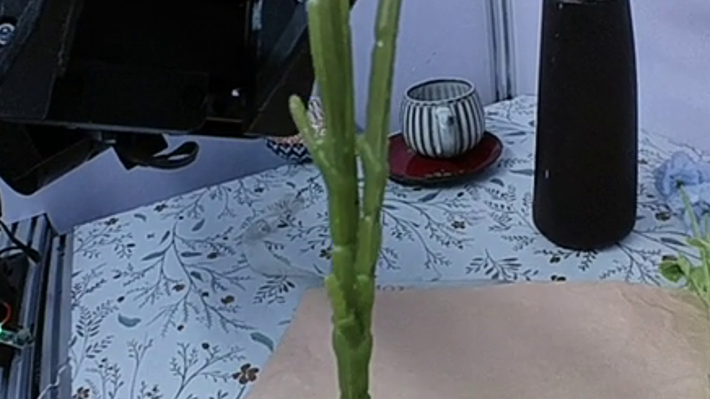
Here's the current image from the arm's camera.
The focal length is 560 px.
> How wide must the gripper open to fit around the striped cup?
9.5 centimetres
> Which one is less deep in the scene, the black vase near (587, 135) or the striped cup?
the black vase
